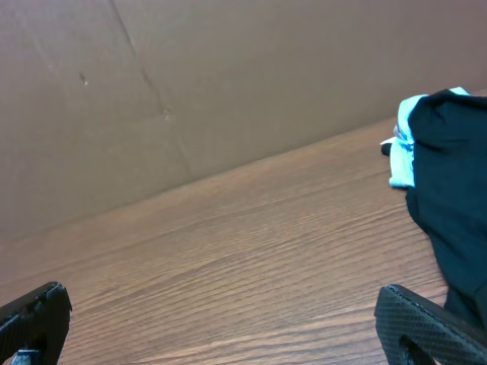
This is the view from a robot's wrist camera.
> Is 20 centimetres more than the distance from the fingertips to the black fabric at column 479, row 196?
no
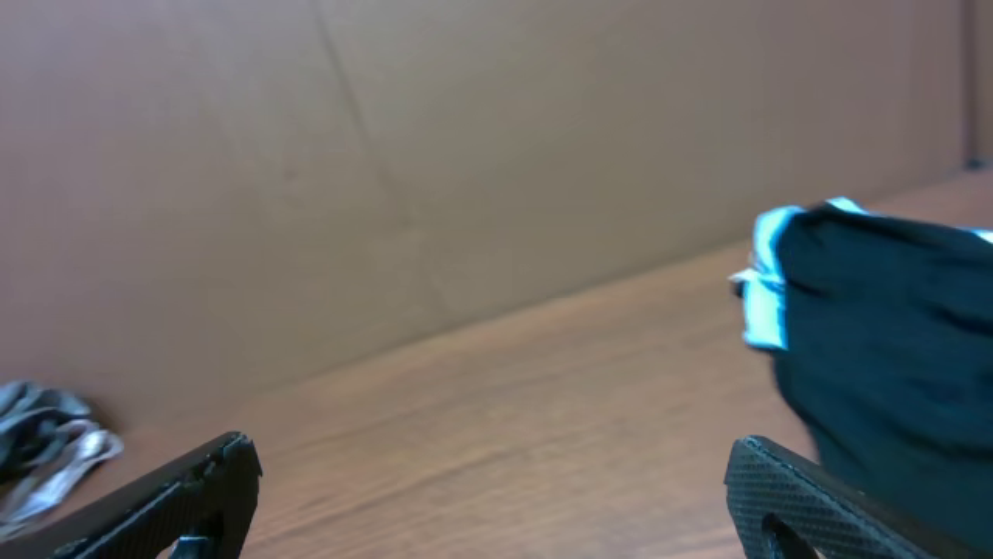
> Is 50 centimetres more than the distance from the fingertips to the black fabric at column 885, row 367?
yes
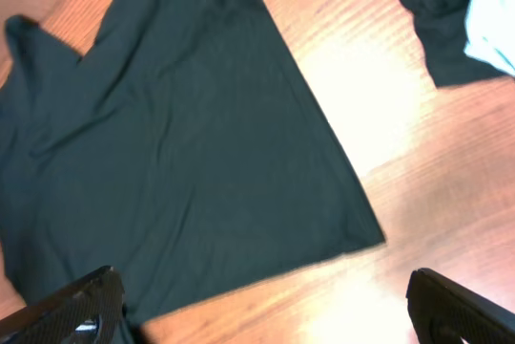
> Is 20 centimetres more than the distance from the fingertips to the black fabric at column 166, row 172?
no
